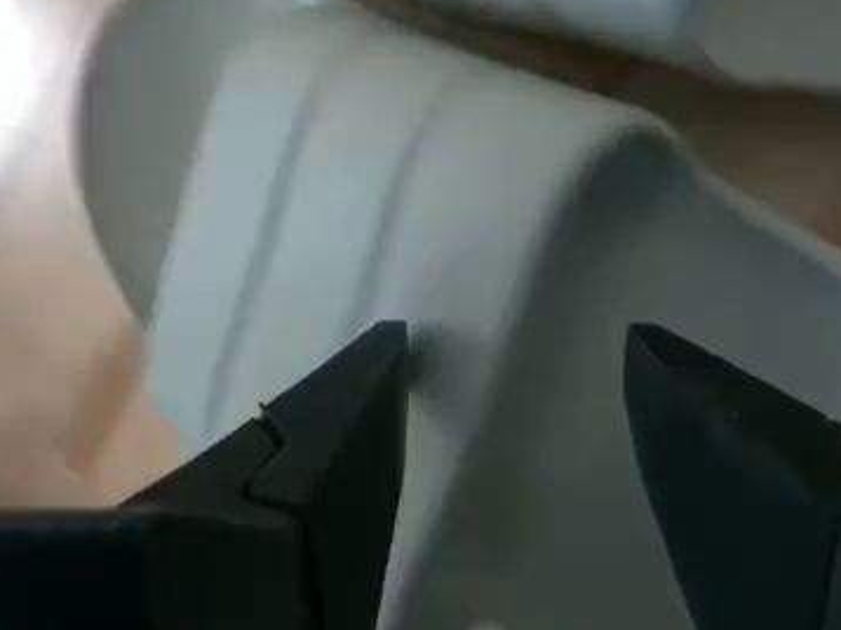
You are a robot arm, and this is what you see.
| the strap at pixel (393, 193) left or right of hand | left |
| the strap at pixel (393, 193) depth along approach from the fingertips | 0.7 in |
